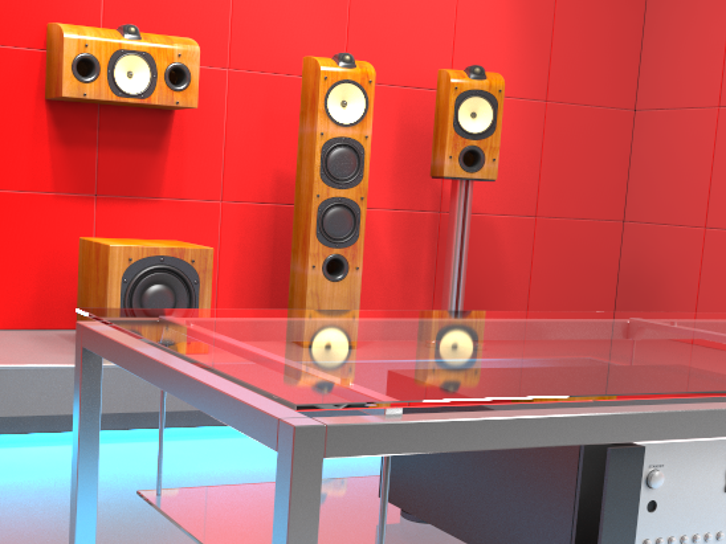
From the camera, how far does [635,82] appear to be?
547cm

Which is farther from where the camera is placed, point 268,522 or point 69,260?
point 69,260

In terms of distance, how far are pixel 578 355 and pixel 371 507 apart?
12.5 inches

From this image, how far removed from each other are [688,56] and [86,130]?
2.60m

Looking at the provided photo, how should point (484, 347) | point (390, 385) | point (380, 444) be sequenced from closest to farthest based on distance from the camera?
point (380, 444)
point (390, 385)
point (484, 347)

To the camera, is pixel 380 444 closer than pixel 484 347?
Yes

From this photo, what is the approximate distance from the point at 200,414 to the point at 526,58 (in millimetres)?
2235

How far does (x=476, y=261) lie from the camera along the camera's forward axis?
16.9 feet

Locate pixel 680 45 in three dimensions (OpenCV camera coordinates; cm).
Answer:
(136, -97, 527)

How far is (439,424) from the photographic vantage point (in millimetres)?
863

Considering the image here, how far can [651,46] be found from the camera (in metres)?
5.42

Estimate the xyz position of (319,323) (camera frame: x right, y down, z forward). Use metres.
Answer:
(-0.05, 0.06, 1.28)

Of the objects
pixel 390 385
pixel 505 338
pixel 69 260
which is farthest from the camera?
pixel 69 260

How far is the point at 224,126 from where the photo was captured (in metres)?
4.52

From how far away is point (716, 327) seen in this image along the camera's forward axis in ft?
5.01

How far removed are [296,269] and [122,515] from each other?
1641mm

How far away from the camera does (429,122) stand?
496 cm

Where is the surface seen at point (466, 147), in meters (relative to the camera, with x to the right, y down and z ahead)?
(0.38, -0.45, 4.41)

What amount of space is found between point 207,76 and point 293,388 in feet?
12.2

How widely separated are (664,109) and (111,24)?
2.47m

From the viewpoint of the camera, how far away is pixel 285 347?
1079mm

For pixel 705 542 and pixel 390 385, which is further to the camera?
pixel 705 542

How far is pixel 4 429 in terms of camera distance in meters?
3.61
